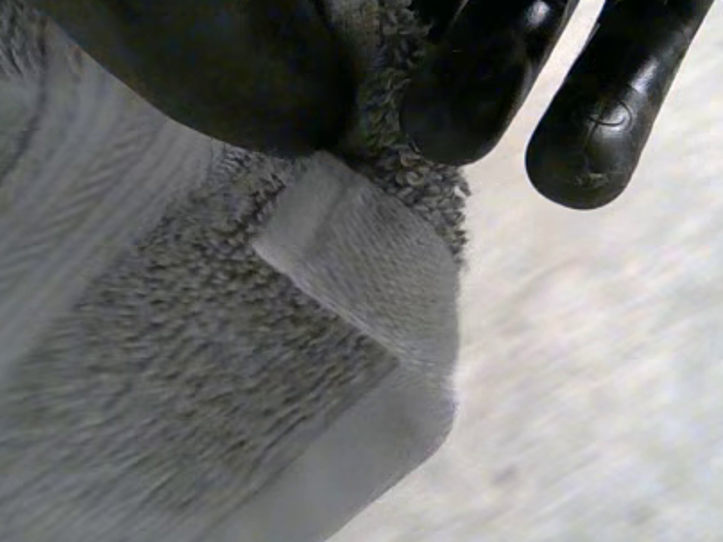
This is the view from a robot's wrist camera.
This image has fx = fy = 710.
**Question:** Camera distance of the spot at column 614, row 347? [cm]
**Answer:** 57.5 centimeters

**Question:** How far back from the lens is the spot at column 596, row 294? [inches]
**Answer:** 23.1 inches

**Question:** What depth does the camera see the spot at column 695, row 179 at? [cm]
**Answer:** 63.4 centimeters

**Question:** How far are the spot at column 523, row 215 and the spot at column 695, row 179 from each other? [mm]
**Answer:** 173 millimeters

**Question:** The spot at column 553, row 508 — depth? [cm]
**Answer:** 52.9 centimeters

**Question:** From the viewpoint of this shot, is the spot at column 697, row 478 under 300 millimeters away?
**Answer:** No

